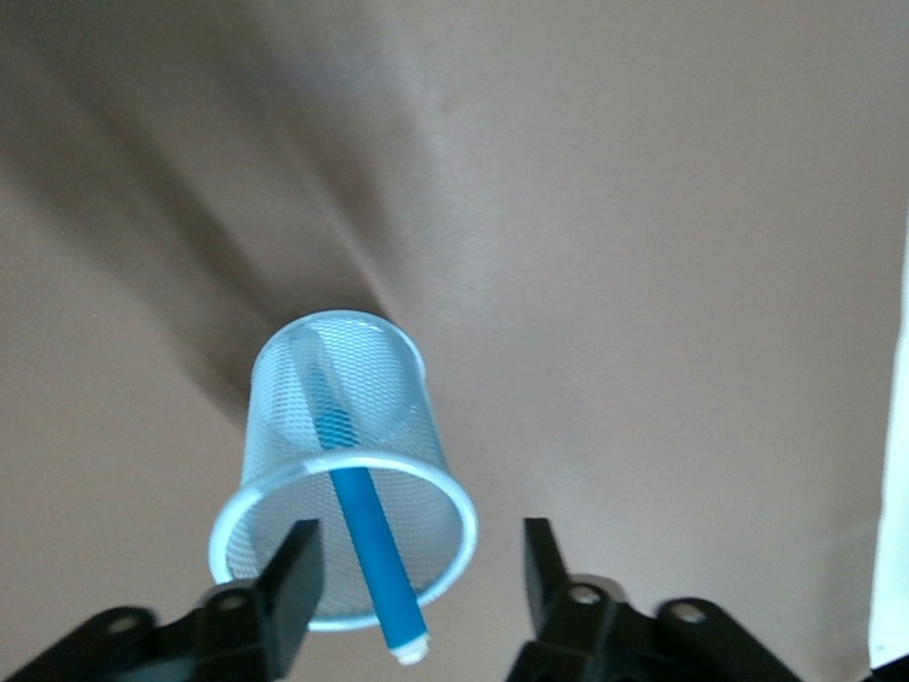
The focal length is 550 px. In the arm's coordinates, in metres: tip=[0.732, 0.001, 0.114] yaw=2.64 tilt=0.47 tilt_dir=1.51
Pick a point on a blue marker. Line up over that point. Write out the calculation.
Blue marker: at (392, 596)
Where the gripper would land: (380, 353)
Gap right in the image ≈ -0.011 m, after correcting for the viewing angle (in raw pixels, the point is right of the landing spot)
Gap up in the image ≈ -0.041 m
Image right, in the arm's axes = (cos(yaw), sin(yaw)) = (cos(2.64), sin(2.64)) = (-0.877, 0.481)
Image up, in the arm's axes = (-sin(yaw), cos(yaw)) = (-0.481, -0.877)
Move = gap right · image right + gap up · image up = -0.011 · (-0.877, 0.481) + (-0.041) · (-0.481, -0.877) = (0.029, 0.031) m
Target = tip + move = (0.732, 0.001) + (0.029, 0.031) = (0.761, 0.032) m
Length of the move = √(0.029² + 0.031²) = 0.042 m
Lined up before the move (within 0.02 m)? 0.042 ≥ 0.02, so no
